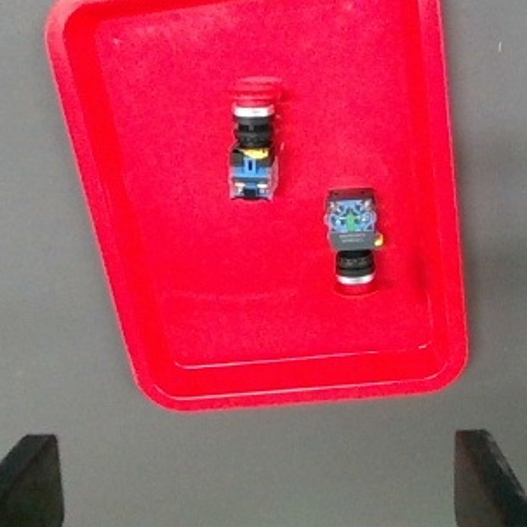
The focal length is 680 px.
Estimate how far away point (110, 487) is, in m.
0.62
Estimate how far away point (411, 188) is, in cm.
49.8
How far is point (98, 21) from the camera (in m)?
0.47
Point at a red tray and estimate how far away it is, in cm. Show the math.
Position in the image: (230, 305)
Edges: (93, 216), (451, 155)
Size in pixels = √((451 - 93)² + (216 - 155)²) = 363 px
Real size ≈ 26.4 cm
Distance = focal length × real size / size in pixels = 680 × 26.4 / 363 = 49.5 cm
